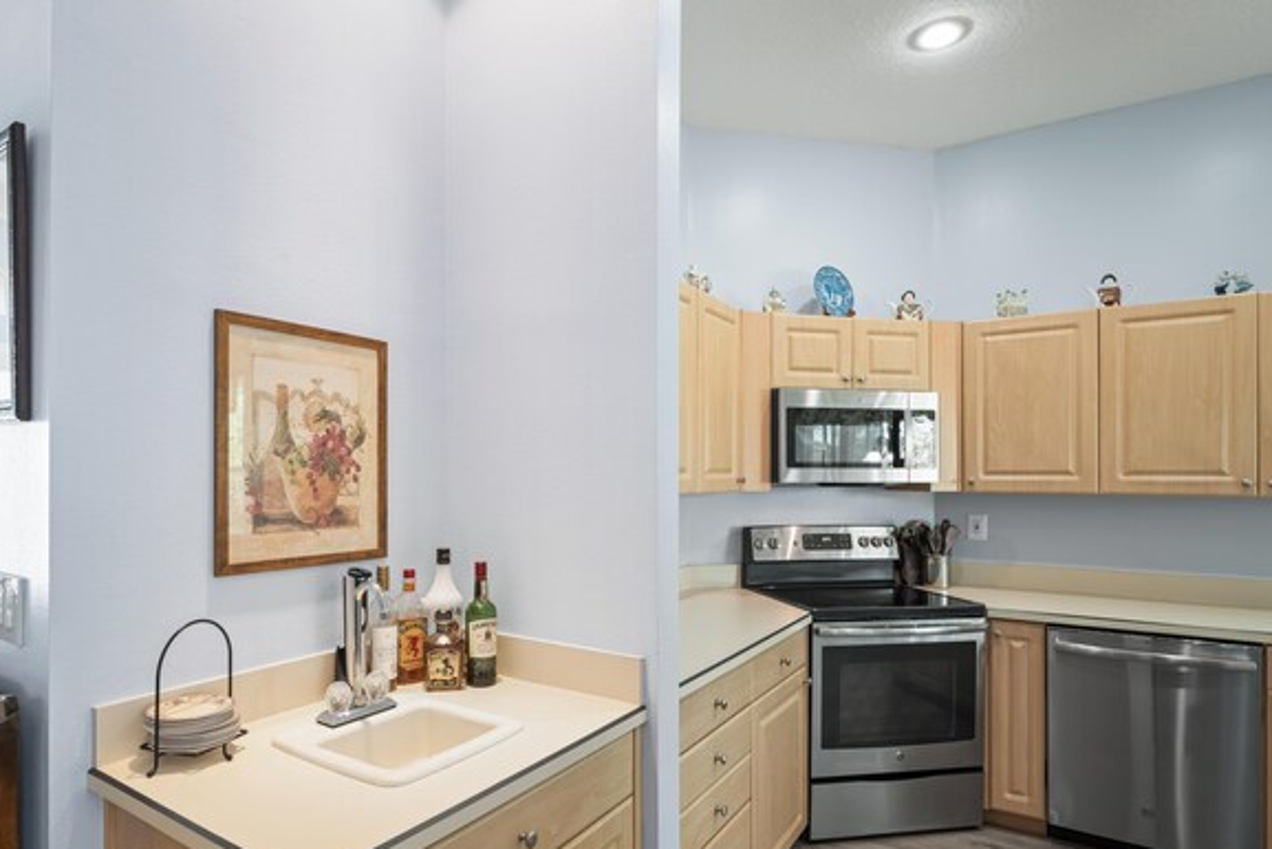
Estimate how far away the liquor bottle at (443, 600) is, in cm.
178.1
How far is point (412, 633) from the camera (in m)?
1.770
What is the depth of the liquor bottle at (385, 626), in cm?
167.6
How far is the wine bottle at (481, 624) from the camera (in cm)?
172.8
